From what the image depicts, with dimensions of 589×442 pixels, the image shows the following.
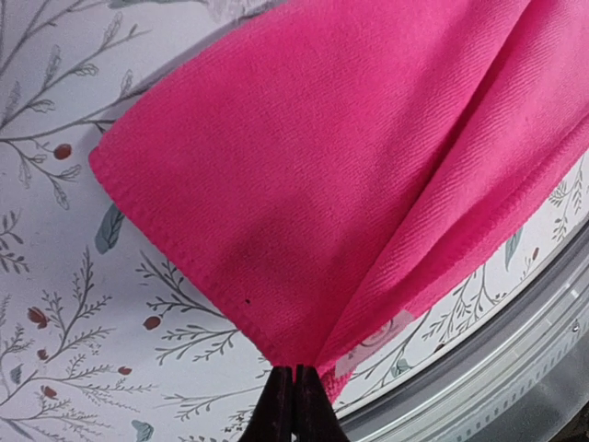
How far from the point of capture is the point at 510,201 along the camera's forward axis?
11.7 cm

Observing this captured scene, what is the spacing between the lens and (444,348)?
0.534ft

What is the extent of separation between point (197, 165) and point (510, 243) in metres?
0.165

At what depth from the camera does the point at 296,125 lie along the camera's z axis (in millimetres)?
101

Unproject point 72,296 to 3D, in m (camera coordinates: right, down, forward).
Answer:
(-0.094, 0.034, 0.109)

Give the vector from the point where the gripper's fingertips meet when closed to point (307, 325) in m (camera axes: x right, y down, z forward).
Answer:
(0.006, -0.012, 0.017)

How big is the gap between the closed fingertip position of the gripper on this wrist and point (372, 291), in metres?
0.040

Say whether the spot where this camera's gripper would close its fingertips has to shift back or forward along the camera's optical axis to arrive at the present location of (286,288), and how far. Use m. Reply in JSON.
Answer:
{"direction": "forward", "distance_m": 0.018}

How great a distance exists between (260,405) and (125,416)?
12.7 cm

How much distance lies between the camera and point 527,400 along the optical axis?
23.5 centimetres

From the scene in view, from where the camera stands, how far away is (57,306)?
0.109 meters

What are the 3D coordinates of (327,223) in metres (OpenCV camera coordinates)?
(0.013, 0.002, 0.110)

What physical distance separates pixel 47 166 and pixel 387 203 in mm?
129

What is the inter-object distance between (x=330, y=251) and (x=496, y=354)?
0.581 ft

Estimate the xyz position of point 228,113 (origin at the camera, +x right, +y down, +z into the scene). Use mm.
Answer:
(-20, -33, 95)

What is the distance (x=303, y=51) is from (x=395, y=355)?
15.3 centimetres

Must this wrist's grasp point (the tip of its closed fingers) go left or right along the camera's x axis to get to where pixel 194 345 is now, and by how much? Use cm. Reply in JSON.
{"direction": "left", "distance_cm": 4.3}

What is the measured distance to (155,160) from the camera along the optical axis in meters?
0.094

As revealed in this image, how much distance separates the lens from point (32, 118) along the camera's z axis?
0.280ft

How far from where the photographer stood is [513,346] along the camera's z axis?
18.5 cm

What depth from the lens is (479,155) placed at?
0.352 feet

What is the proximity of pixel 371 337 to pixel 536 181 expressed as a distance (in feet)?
0.363
